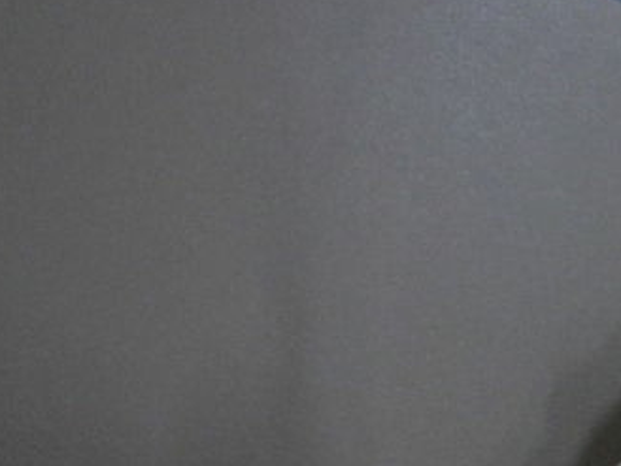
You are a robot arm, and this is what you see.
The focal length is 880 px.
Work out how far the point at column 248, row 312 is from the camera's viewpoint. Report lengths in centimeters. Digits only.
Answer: 17
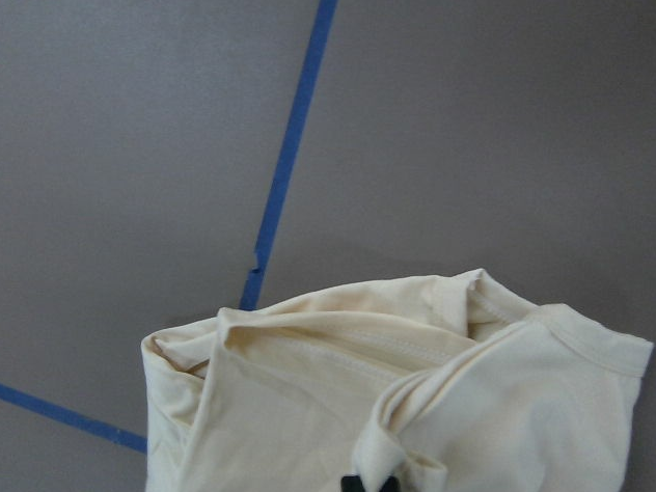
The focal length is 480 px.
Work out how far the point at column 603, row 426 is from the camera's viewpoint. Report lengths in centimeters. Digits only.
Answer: 23
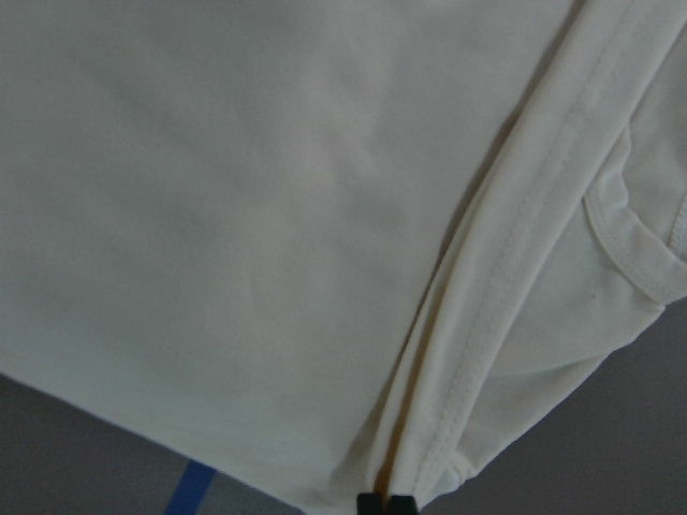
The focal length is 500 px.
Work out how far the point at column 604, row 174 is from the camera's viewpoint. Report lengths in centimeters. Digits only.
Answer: 18
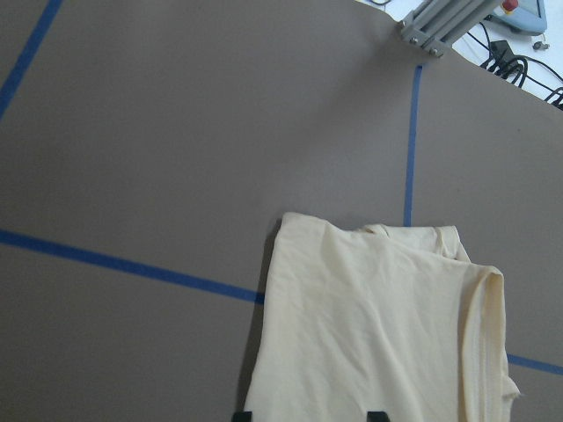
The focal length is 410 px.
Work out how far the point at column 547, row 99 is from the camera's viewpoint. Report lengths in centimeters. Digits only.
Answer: 80
